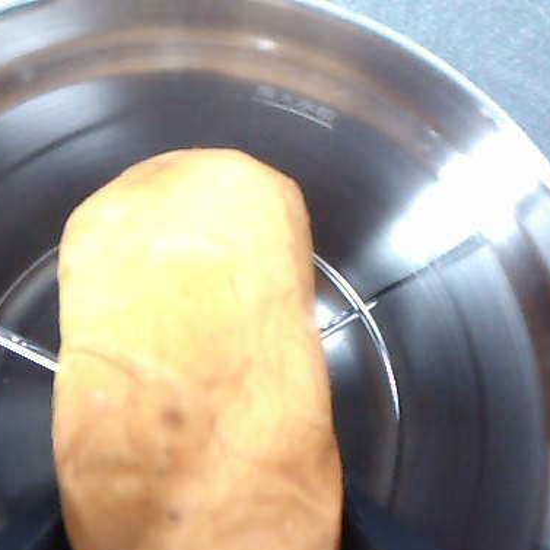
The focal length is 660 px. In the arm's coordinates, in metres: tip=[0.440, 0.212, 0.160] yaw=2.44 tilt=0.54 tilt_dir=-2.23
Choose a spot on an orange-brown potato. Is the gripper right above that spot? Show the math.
Orange-brown potato: at (191, 394)
Going straight down, the gripper lands at: (206, 505)
Error right in the image ≈ -0.002 m
Error up in the image ≈ 0.018 m
Image right, in the arm's axes = (cos(yaw), sin(yaw)) = (cos(2.44), sin(2.44)) = (-0.764, 0.645)
Image up, in the arm's axes = (-sin(yaw), cos(yaw)) = (-0.645, -0.764)
Move = error right × image right + error up × image up = -0.002 × (-0.764, 0.645) + 0.018 × (-0.645, -0.764) = (-0.010, -0.015) m
Goal = tip + move = (0.440, 0.212) + (-0.010, -0.015) = (0.430, 0.197) m
Distance to move = √((-0.010)² + (-0.015)²) = 0.018 m
Lined up (within 0.02 m)? 0.018 < 0.02, so yes
